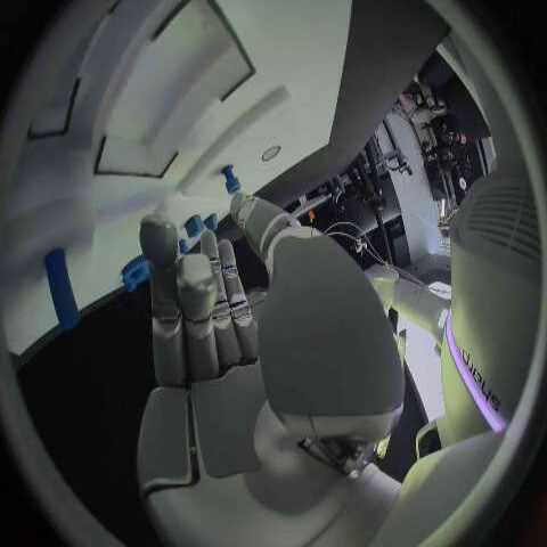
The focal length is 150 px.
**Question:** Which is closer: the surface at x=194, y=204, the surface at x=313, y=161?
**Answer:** surface at x=194, y=204

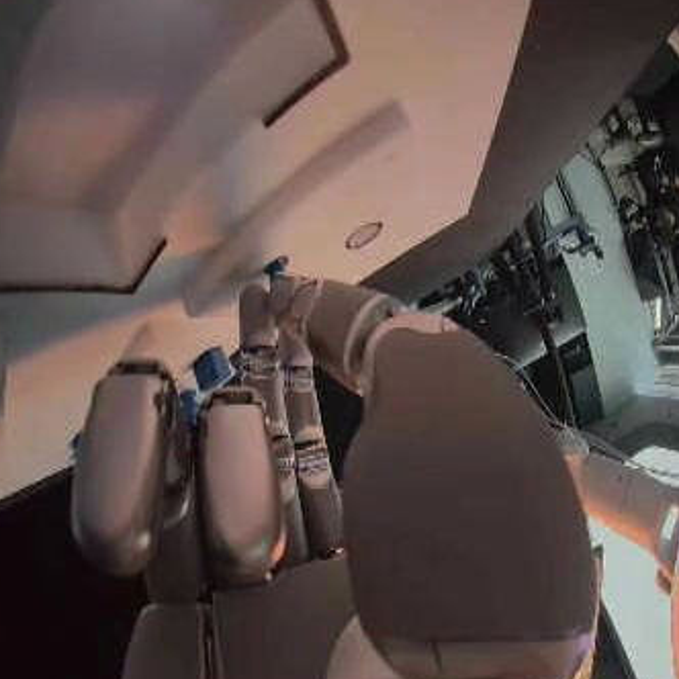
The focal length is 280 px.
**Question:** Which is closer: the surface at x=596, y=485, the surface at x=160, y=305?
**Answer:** surface at x=160, y=305

